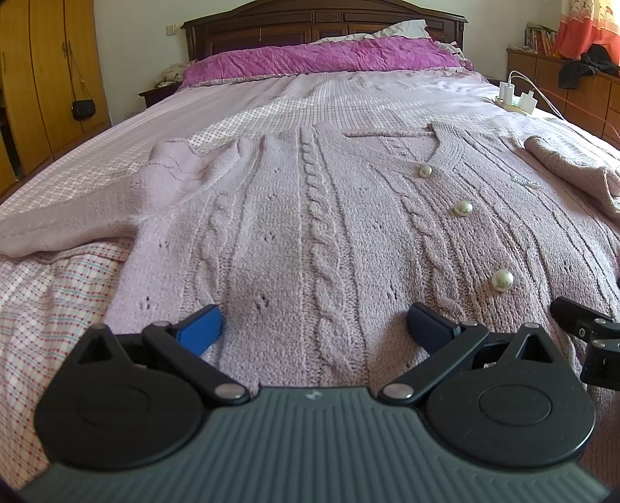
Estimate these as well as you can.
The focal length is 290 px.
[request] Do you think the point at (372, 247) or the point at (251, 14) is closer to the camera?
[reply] The point at (372, 247).
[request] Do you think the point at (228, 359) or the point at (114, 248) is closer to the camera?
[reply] The point at (228, 359).
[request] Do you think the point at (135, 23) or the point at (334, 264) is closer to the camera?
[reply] The point at (334, 264).
